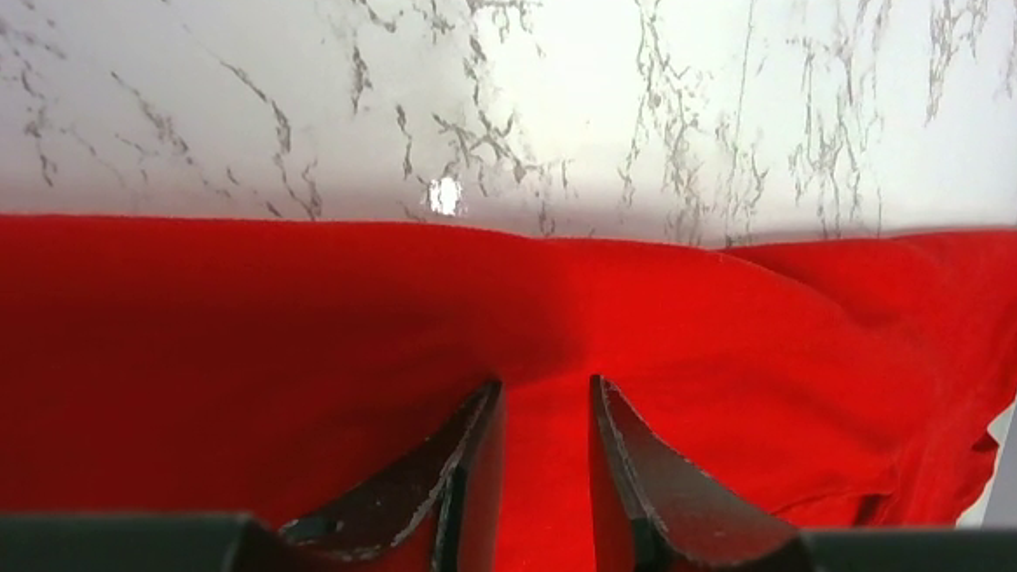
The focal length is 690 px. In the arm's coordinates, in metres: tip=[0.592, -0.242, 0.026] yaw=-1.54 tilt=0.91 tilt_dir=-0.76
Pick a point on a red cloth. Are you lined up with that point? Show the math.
Red cloth: at (178, 365)
Spot straight below the gripper: (525, 391)
Error right in the image ≈ -0.068 m
Error up in the image ≈ 0.024 m
Image right, in the arm's axes = (cos(yaw), sin(yaw)) = (cos(-1.54), sin(-1.54)) = (0.031, -1.000)
Image up, in the arm's axes = (-sin(yaw), cos(yaw)) = (1.000, 0.031)
Move = error right × image right + error up × image up = -0.068 × (0.031, -1.000) + 0.024 × (1.000, 0.031) = (0.022, 0.069) m
Target = tip + move = (0.592, -0.242) + (0.022, 0.069) = (0.614, -0.173) m
Length of the move = √(0.022² + 0.069²) = 0.072 m
Lined up (within 0.02 m)? 0.072 ≥ 0.02, so no
